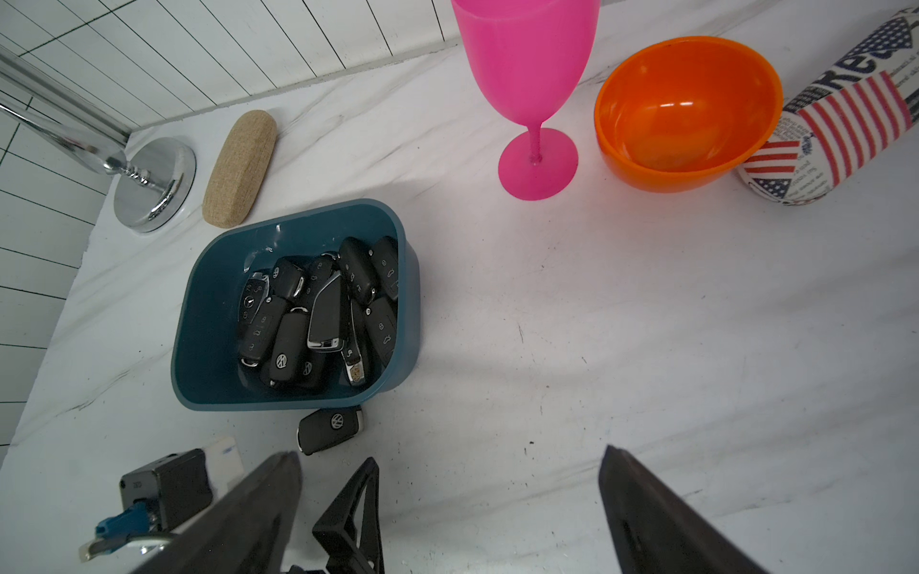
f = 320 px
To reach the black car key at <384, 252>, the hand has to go left.
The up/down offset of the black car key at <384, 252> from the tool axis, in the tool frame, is 25 mm down.
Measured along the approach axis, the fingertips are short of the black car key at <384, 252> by 233 mm.
